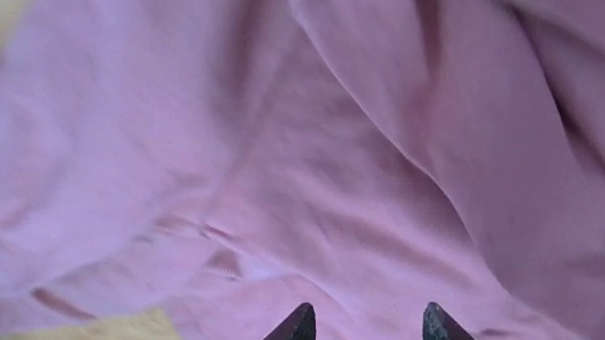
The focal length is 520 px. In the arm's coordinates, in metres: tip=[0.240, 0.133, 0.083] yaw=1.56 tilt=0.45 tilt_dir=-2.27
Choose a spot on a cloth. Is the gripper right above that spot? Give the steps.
Cloth: pixel (514, 207)
Where the gripper would land: (430, 210)
Gap right in the image ~ 0.033 m
Gap up in the image ~ 0.025 m
Image right, in the arm's axes = (cos(yaw), sin(yaw)) = (cos(1.56), sin(1.56)) = (0.011, 1.000)
Image up, in the arm's axes = (-sin(yaw), cos(yaw)) = (-1.000, 0.011)
Move = gap right * image right + gap up * image up = 0.033 * (0.011, 1.000) + 0.025 * (-1.000, 0.011) = (-0.025, 0.033) m
Target = tip + move = (0.240, 0.133) + (-0.025, 0.033) = (0.215, 0.166) m
Distance to move = sqrt((-0.025)**2 + 0.033**2) = 0.041 m
Lined up (within 0.02 m)? 0.041 >= 0.02, so no
